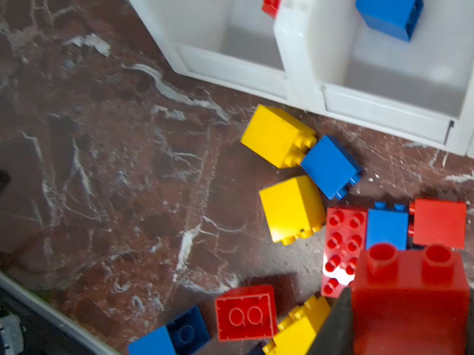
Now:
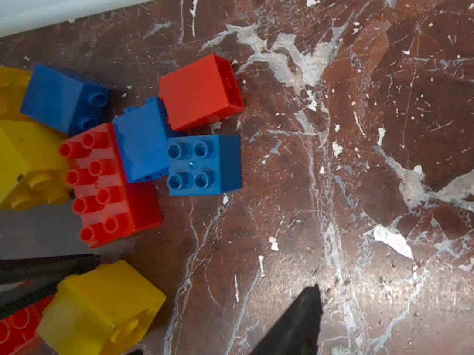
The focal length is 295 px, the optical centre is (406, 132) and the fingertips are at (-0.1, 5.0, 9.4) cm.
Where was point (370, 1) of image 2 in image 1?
out of view
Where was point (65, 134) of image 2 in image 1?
[327, 198]
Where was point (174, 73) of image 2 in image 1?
[430, 201]
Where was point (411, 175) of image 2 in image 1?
out of view
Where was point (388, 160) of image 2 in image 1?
out of view
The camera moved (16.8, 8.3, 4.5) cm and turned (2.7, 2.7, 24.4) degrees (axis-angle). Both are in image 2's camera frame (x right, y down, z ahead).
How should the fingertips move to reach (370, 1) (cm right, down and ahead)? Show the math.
Same point in image 1: out of view, so can't triangulate
Depth ≈ 18.1 cm
Right of the camera ≈ -2.2 cm
Down from the camera ≈ -7.5 cm
From the fingertips = (right, down, depth) − fingertips = (-2.2, -7.5, 18.1) − (-0.1, 5.0, 9.4) = (-2.1, -12.5, 8.7) cm
If I closed now, would that point be between the fingertips? no
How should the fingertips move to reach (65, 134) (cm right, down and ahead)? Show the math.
Same point in image 1: (327, 198)
Lens distortion: small
With the camera's turn undone = (327, 198) rotated by (-2.7, -2.7, -24.4) degrees = (349, 244)
Shift in x = 349 − 65 = 284 px
Pixels from centre = 349 − 406 = -57 px
Depth = (focal length × move right − pixels from centre × move ahead) / shift = (295 × 16.8 − (-57) × 4.5) / 284 = (4956 − (-256.5)) / 284 = 5212.5 / 284 = 18.4 cm
Right of the camera = (x − centre x) × depth / focal length = (65 − 406) × 18.4 / 295 = -21.3 cm
Down from the camera = (y − centre y) × depth / focal length = (134 − 132) × 18.4 / 295 = 0.1 cm
From the fingertips = (right, down, depth) − fingertips = (-21.3, 0.1, 18.4) − (-0.1, 5.0, 9.4) = (-21.2, -4.9, 9.0) cm
If I closed now, would that point be between the fingertips? no
